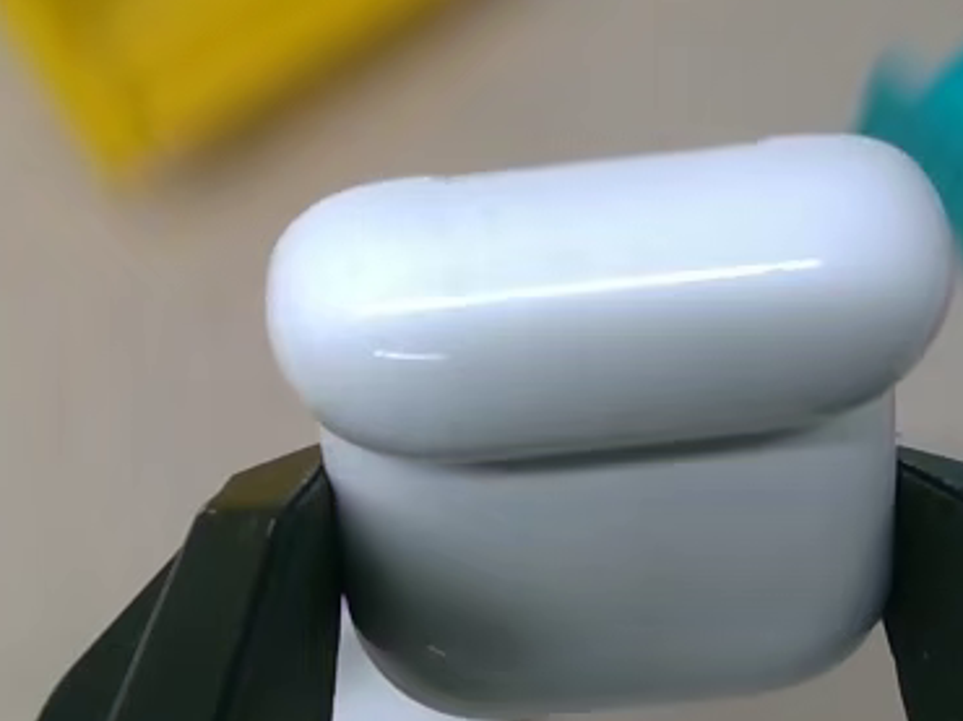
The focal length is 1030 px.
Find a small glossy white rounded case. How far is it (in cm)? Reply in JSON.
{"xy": [597, 383], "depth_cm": 7.5}
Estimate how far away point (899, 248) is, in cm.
7.4
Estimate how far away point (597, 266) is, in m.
0.075
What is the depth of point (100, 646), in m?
0.069
